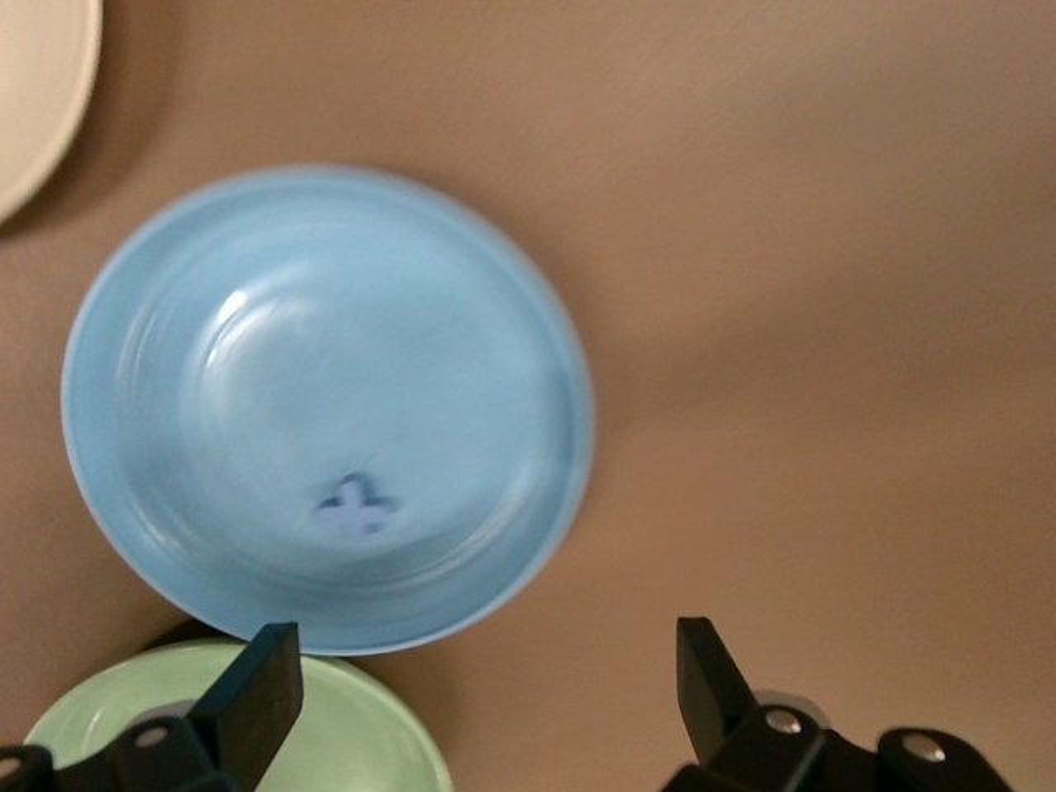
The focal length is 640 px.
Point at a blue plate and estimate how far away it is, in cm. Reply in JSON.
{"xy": [329, 329], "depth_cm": 25.5}
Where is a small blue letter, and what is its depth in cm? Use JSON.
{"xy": [355, 509], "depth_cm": 27.3}
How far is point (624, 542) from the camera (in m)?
0.300
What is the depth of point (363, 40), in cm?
23.0
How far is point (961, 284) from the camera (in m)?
0.276
